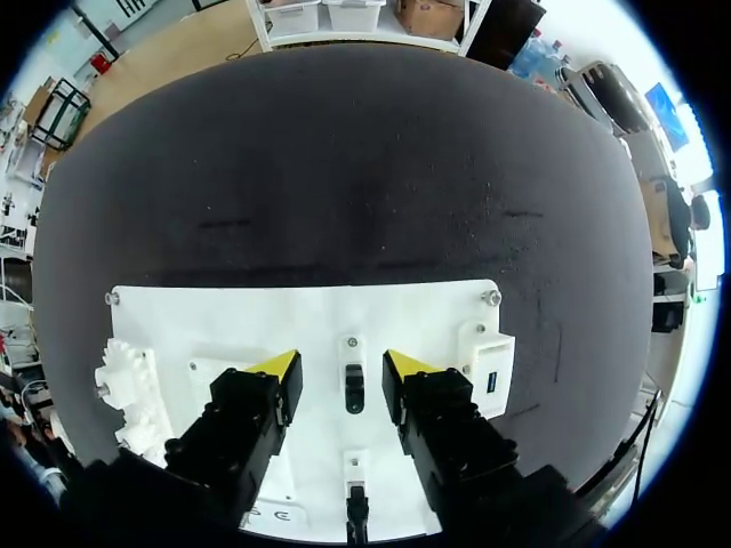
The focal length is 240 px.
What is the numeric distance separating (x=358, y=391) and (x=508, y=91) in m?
0.29

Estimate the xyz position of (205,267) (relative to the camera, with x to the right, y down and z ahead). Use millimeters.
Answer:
(-96, 1, 137)

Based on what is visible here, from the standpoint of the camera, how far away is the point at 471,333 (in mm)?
126

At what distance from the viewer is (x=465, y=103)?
0.501 ft

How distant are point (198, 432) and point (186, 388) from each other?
0.331 ft

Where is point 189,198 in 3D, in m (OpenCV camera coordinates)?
(-0.117, -0.049, 0.140)

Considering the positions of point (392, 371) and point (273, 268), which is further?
point (273, 268)

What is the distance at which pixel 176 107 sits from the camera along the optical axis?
14.6 centimetres

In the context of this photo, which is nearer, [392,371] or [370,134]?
[392,371]

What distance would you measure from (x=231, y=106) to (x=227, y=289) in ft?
0.48

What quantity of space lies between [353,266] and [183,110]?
21.3cm

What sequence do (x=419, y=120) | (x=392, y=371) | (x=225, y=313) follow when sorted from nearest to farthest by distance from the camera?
(x=392, y=371)
(x=225, y=313)
(x=419, y=120)

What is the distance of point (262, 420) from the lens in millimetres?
62

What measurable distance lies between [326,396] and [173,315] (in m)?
0.11

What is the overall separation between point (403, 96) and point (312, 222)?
0.12 metres

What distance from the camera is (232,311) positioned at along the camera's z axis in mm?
128

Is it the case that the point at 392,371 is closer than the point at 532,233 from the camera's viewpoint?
Yes

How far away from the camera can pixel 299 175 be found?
14.3 cm

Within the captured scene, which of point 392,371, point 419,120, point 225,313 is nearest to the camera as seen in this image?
point 392,371

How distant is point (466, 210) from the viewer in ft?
0.47

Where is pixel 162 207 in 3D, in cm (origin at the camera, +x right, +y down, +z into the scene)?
(-14.4, -4.6, 13.9)

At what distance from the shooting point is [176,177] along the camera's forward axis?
0.462 ft

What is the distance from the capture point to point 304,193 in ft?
0.47
